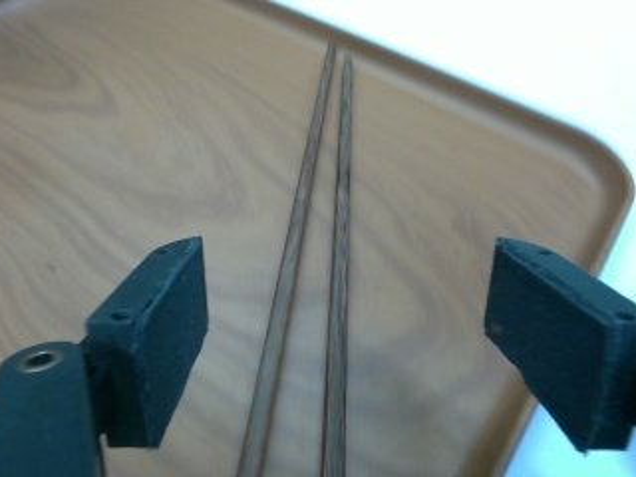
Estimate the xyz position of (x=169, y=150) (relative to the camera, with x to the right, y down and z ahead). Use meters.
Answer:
(-0.070, -0.042, 0.203)

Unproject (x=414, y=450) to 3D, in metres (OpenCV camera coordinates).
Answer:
(0.029, 0.063, 0.129)

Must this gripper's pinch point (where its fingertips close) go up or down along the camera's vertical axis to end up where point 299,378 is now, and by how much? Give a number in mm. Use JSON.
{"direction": "down", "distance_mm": 37}

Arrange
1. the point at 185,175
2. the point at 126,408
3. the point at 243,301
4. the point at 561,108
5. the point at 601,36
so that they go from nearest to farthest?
the point at 126,408, the point at 243,301, the point at 185,175, the point at 561,108, the point at 601,36

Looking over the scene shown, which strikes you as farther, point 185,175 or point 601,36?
point 601,36

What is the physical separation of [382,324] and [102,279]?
10.6cm

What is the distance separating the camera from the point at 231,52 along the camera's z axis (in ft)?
0.827

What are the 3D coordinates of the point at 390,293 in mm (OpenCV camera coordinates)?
(27, 20, 159)

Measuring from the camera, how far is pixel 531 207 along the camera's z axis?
18.6 cm

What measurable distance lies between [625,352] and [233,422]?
105 mm

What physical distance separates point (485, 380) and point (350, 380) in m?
0.044

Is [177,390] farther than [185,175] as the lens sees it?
No

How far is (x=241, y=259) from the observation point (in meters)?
0.167

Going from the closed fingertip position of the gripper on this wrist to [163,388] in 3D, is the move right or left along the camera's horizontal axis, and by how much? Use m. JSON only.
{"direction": "left", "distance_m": 0.034}

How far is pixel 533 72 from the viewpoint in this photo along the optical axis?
0.819ft

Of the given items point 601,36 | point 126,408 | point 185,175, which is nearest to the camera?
point 126,408

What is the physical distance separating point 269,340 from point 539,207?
0.127 m

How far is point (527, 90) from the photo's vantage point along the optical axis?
239mm

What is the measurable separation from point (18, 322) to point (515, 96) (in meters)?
0.255

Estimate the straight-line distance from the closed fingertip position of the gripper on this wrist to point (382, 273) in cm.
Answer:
5.5

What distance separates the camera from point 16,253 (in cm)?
16.6

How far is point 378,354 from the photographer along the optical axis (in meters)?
0.145

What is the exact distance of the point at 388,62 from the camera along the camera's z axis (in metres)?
0.239

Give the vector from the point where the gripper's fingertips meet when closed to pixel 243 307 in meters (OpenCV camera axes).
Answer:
(-0.033, 0.016, 0.042)

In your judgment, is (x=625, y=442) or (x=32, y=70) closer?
(x=625, y=442)

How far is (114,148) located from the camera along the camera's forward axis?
0.203 metres

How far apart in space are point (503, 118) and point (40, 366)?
0.715 ft
